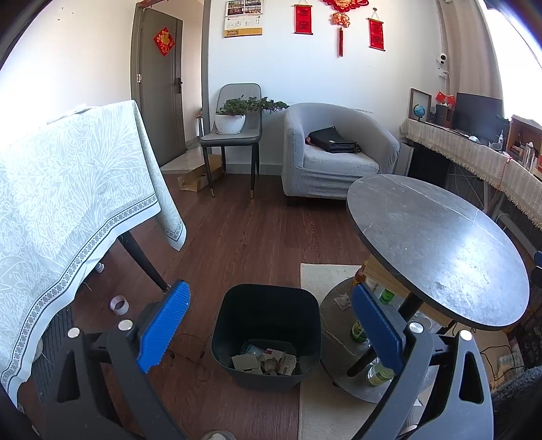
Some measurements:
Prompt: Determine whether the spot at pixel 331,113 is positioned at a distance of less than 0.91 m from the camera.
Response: No.

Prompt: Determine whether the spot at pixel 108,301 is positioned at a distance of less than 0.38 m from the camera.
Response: No.

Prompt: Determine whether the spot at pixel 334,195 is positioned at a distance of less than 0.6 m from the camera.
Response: No.

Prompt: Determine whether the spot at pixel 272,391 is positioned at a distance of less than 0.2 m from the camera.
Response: No.

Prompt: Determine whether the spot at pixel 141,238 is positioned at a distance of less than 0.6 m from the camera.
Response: No.

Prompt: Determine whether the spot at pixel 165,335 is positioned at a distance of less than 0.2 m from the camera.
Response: Yes.

